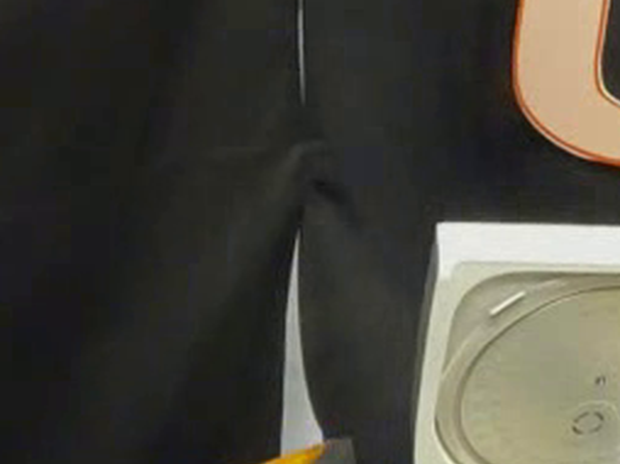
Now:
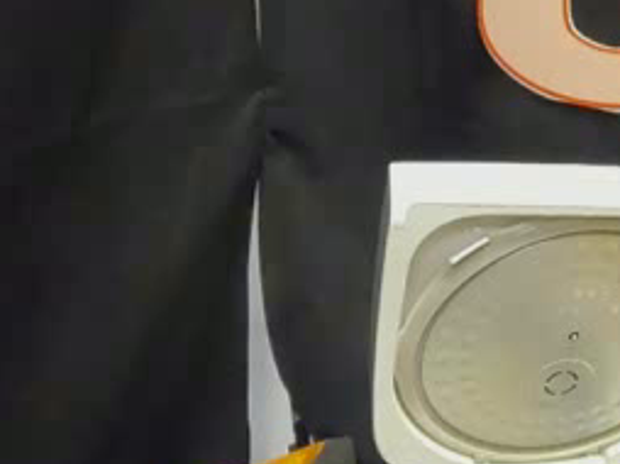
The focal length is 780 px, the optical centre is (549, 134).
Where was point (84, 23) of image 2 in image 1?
[137, 76]
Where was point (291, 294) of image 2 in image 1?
[330, 336]
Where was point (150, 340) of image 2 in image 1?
[192, 376]
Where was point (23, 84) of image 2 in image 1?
[79, 134]
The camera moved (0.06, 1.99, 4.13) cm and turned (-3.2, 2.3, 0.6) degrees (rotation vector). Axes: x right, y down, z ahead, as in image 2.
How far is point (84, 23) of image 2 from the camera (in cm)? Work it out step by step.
Same point in image 1: (137, 76)
Lens distortion: too large to triangulate
Depth by eye ~ 63.1 cm
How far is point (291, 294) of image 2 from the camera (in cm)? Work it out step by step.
Same point in image 1: (330, 336)
Lens distortion: too large to triangulate
Depth by eye ~ 98.4 cm
